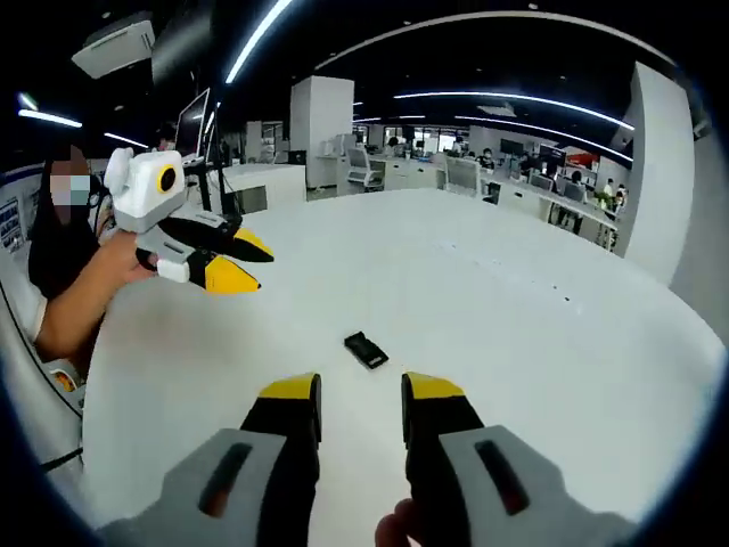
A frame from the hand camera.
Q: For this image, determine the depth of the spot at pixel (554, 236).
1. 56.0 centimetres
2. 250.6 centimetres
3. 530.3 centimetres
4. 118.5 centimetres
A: 1. 56.0 centimetres
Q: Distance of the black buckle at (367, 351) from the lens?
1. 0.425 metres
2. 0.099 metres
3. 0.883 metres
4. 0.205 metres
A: 4. 0.205 metres
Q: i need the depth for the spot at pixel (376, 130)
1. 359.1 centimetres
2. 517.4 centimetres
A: 2. 517.4 centimetres
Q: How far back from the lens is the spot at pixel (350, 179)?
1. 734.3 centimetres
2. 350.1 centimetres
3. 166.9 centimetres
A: 2. 350.1 centimetres
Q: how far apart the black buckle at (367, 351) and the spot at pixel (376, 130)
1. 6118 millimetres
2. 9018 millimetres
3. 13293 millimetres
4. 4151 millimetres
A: 1. 6118 millimetres
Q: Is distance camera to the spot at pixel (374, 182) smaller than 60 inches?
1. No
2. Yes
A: 1. No
